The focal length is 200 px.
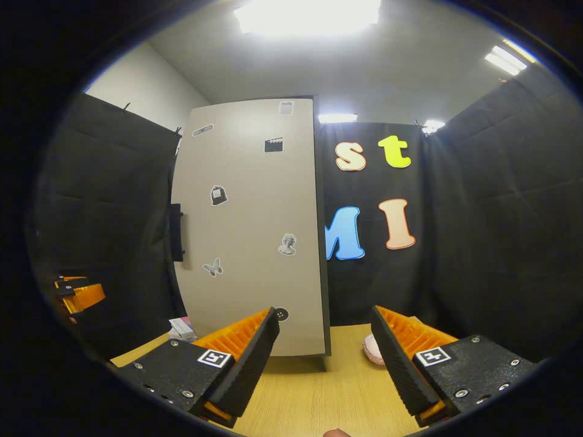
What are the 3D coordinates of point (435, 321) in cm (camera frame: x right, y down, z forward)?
(74.0, 63.4, 68.3)

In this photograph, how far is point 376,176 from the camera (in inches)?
40.03

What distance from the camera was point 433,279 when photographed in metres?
0.80

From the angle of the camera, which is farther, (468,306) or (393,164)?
(393,164)

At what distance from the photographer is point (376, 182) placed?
39.66 inches

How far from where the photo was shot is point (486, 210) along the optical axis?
53.2 cm

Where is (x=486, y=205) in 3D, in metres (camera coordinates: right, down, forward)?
(0.846, -0.076, 0.533)

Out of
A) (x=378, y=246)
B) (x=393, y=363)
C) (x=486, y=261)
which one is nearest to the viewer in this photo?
(x=393, y=363)

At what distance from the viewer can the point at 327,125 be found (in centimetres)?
119.5

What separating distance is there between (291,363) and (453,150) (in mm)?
1350

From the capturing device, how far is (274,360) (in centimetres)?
43.2

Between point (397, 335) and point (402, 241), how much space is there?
95.5cm

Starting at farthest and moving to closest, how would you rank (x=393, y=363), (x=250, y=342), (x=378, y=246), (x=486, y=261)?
(x=378, y=246) > (x=486, y=261) > (x=250, y=342) > (x=393, y=363)

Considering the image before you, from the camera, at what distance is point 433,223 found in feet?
2.88

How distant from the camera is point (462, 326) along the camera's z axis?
0.50 m

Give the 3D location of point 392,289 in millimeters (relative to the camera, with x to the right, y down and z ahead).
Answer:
(512, 428, 855)

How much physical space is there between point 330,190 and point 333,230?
0.820 ft

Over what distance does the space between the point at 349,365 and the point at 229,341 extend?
580 mm

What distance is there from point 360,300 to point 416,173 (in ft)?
2.95

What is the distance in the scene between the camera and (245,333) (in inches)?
4.32

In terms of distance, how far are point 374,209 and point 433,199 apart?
0.38 metres

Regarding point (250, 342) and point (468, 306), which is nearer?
point (250, 342)
